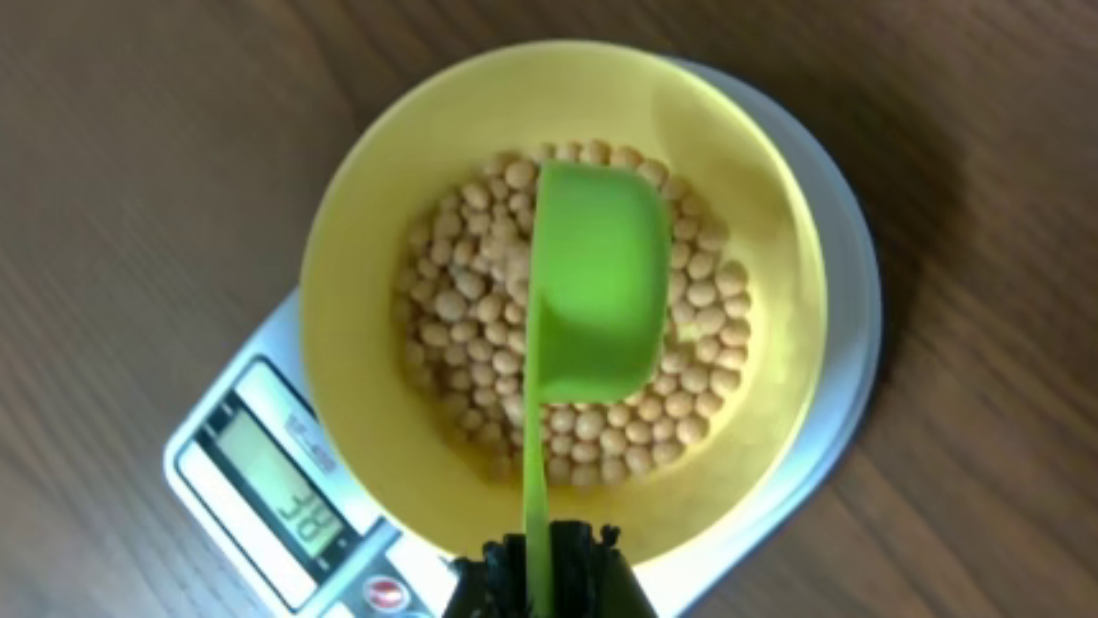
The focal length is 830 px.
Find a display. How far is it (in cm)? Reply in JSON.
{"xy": [287, 494], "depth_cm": 26.9}
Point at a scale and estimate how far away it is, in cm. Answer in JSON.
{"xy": [356, 583], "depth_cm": 26.2}
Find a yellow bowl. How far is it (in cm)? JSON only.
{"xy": [547, 90], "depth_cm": 20.0}
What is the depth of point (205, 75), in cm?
30.4
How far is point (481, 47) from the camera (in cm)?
27.9
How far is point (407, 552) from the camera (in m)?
0.255
